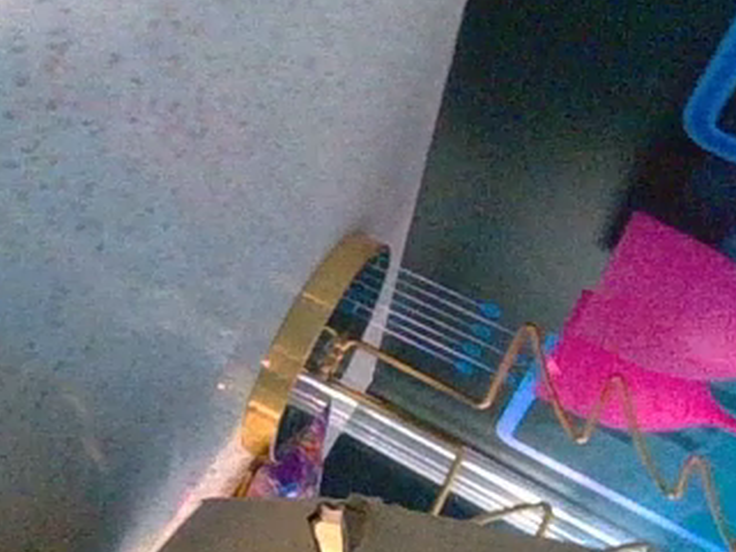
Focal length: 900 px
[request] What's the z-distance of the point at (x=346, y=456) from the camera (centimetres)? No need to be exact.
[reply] Roughly 100 centimetres
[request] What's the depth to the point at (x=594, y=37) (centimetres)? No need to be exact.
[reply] Roughly 52 centimetres
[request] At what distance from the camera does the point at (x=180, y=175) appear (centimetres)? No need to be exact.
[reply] Roughly 28 centimetres
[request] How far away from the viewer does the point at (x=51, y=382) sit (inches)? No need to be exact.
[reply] Roughly 10 inches
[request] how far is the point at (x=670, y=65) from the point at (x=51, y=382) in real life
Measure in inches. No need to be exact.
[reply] Roughly 15 inches
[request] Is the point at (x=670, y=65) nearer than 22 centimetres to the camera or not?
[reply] No
